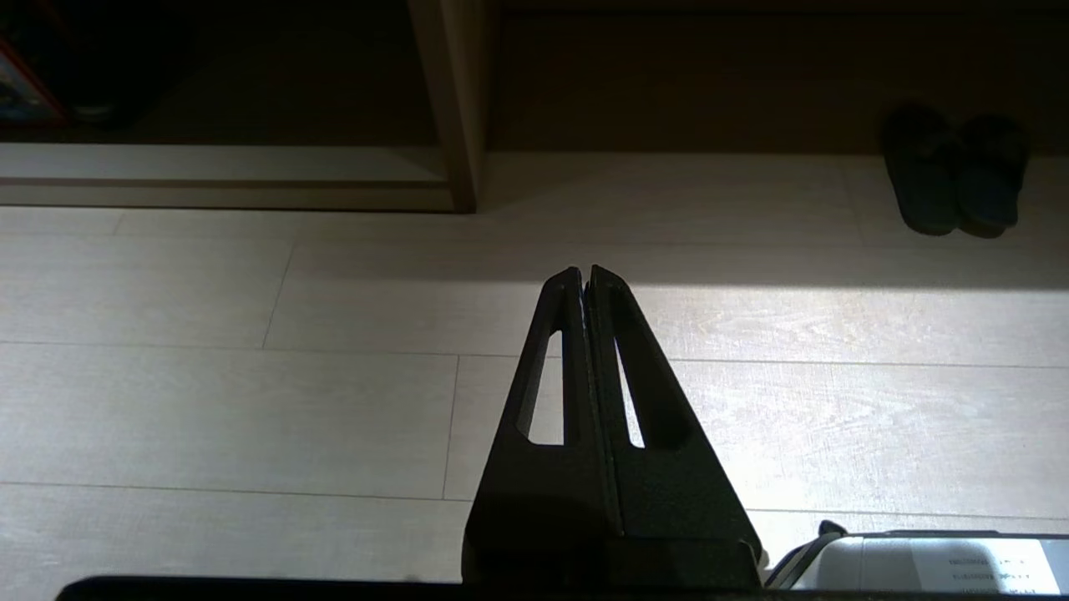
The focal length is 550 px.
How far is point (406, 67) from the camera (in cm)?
94.2
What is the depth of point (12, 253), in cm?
87.6
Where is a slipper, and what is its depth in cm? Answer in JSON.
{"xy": [919, 140], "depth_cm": 89.2}
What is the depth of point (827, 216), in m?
0.86
